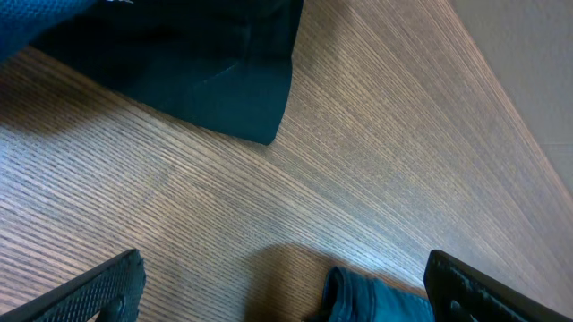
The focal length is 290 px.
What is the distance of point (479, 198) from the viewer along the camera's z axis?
1.011 feet

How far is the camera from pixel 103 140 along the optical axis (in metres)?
0.146

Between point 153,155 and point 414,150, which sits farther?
point 414,150

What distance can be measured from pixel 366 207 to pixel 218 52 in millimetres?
158

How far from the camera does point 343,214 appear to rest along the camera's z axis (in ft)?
0.721

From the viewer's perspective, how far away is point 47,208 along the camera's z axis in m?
0.135

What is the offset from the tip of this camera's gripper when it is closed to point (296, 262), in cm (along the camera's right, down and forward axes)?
(0.8, 3.6, 10.5)

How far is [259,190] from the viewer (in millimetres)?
187

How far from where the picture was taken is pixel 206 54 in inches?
5.62

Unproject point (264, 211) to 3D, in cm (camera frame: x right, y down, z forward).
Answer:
(-1.5, 3.2, 18.9)

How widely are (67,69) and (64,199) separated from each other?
6.3 cm

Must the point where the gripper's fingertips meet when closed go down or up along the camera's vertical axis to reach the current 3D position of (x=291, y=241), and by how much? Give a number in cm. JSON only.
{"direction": "down", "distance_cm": 2.1}

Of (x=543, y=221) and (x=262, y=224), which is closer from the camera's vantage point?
(x=262, y=224)

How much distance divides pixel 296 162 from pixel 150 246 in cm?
10.2

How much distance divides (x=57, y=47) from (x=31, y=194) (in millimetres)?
68

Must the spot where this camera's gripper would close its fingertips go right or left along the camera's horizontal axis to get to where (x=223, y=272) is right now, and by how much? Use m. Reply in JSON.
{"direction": "left", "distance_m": 0.038}

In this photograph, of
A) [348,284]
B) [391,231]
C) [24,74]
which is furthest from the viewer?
[391,231]

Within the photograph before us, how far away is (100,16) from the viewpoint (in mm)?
118

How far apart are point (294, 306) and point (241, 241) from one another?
63mm

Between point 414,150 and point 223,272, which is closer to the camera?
point 223,272

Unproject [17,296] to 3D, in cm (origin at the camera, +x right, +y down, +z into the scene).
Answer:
(-12.2, 6.1, 13.0)

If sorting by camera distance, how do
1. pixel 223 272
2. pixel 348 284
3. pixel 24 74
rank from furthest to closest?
pixel 348 284 → pixel 223 272 → pixel 24 74

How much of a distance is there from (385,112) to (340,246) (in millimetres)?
115

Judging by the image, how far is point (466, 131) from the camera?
29.6cm

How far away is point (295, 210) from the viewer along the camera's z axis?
0.200 m

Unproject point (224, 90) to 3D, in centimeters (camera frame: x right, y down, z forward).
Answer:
(-3.3, -3.7, 15.1)

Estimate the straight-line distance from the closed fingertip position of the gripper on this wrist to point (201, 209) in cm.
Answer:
8.9
